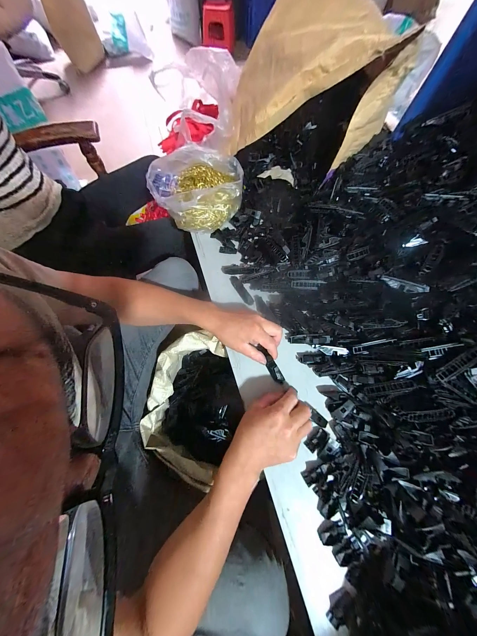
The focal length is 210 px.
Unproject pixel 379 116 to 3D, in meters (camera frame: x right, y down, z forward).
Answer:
(0.294, -0.418, 0.436)

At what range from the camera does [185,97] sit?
645mm

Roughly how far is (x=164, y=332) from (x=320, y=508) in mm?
447

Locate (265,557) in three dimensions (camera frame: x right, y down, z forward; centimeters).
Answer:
(4.5, 39.5, 34.6)

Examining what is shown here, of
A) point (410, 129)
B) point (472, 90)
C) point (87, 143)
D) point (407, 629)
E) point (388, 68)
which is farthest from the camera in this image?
point (87, 143)

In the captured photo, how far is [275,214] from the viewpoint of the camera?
53.6 centimetres

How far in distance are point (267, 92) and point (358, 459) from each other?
740 mm

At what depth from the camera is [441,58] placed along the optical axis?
1.331 ft

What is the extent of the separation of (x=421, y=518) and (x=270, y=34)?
967 millimetres

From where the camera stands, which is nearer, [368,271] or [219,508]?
[219,508]

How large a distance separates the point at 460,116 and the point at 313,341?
0.556 meters

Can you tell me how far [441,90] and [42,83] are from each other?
2.604m

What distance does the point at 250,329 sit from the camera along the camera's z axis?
1.219 ft

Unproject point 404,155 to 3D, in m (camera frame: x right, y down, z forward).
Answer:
(0.364, -0.355, 0.460)

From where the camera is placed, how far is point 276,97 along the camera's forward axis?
44.2 cm

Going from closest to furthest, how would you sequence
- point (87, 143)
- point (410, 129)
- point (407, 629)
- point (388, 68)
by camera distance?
point (407, 629)
point (388, 68)
point (410, 129)
point (87, 143)

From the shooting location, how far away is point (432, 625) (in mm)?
270

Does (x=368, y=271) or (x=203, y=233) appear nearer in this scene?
(x=368, y=271)

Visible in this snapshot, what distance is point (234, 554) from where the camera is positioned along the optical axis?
1.125 ft

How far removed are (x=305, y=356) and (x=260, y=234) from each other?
317 millimetres

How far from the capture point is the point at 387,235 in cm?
41.7

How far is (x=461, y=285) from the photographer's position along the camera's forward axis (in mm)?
353

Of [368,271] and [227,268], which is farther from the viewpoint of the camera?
[227,268]
